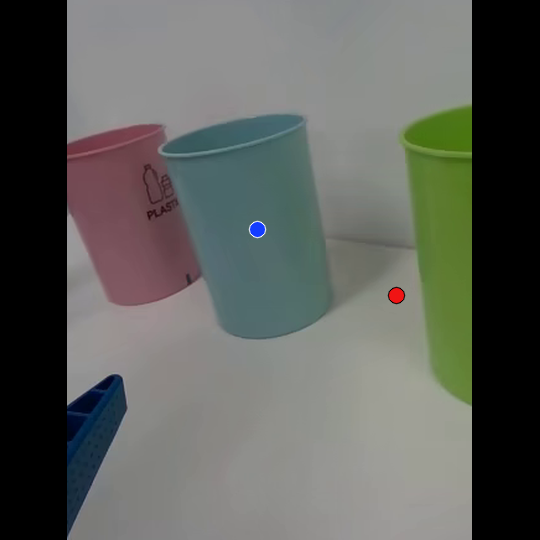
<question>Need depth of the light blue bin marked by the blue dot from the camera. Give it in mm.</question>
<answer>476mm.</answer>
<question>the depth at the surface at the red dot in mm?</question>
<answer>557mm.</answer>
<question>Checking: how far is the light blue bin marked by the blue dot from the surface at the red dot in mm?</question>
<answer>190mm.</answer>
